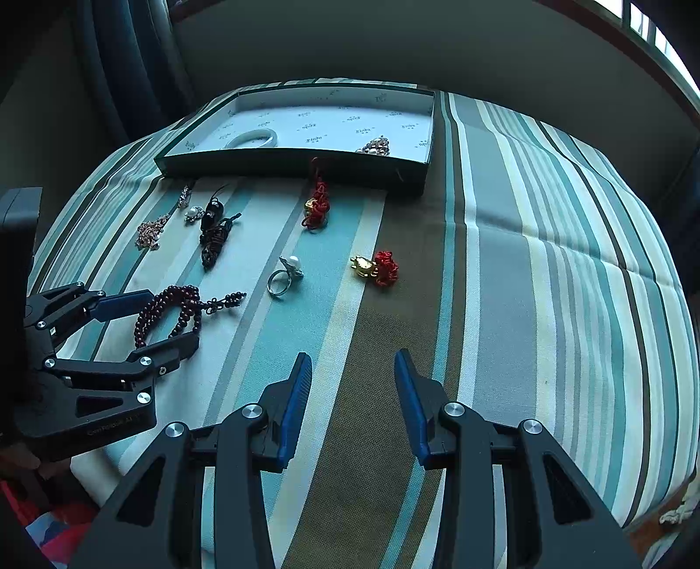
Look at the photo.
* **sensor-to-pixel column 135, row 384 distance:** 9.5 centimeters
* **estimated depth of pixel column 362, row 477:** 11.9 centimeters
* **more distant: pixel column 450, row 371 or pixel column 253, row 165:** Pixel column 253, row 165
